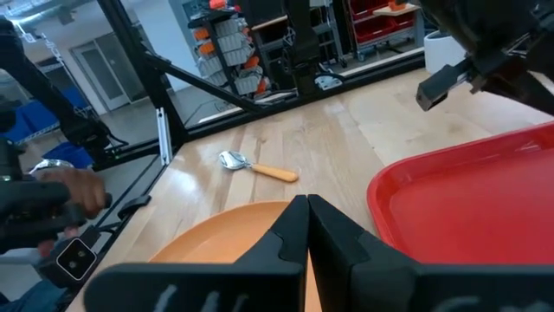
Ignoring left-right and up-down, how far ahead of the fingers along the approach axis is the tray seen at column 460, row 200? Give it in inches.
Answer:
5.8
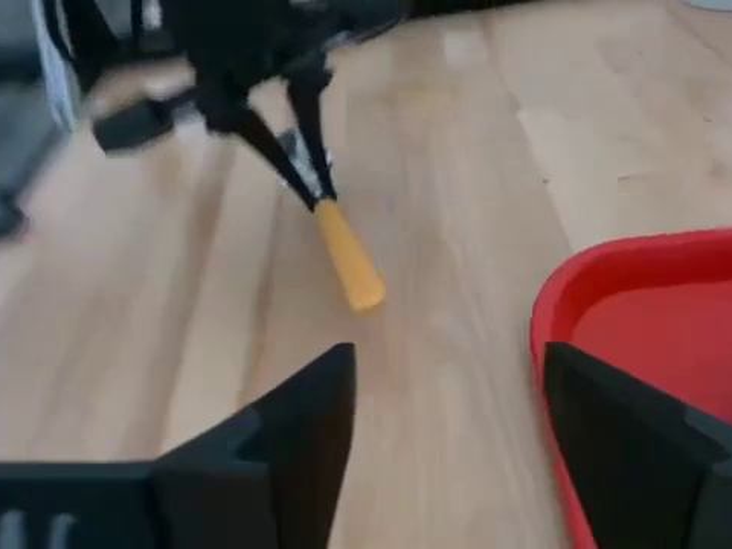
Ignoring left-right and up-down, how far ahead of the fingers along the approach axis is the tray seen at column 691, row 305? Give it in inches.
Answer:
5.5
